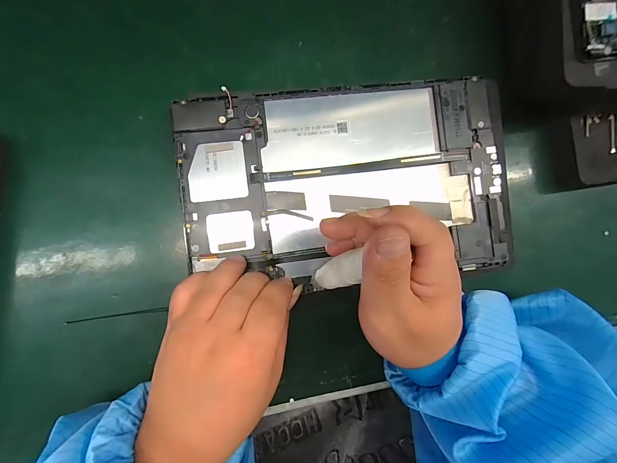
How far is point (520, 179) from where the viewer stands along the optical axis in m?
0.266

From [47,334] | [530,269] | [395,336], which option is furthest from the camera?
[530,269]

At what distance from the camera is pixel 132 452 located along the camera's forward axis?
0.157 metres

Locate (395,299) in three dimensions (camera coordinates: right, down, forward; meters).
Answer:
(0.043, 0.034, 0.148)

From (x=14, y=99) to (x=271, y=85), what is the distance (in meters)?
0.198

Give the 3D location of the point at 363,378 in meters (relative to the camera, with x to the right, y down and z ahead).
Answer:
(0.045, 0.121, 0.246)

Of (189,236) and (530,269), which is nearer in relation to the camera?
(189,236)

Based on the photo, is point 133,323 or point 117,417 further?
point 133,323

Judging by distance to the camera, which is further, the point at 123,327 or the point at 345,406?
the point at 345,406

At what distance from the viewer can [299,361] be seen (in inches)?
9.76

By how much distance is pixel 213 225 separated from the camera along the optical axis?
0.216 meters

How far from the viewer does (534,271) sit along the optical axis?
26.7 centimetres

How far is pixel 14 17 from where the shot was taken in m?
0.228

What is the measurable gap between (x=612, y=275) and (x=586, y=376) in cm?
18.7

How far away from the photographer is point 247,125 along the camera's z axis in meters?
0.217

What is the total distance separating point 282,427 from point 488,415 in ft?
0.556

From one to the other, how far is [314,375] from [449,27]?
321 mm

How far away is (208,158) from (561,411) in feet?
0.854

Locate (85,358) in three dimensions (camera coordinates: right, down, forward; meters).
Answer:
(-0.170, 0.097, 0.228)

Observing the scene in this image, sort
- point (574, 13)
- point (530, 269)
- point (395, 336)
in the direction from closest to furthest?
point (395, 336)
point (574, 13)
point (530, 269)

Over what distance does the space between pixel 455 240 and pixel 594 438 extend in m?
0.128

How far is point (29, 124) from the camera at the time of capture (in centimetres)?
23.0

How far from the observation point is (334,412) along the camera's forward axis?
0.255 metres
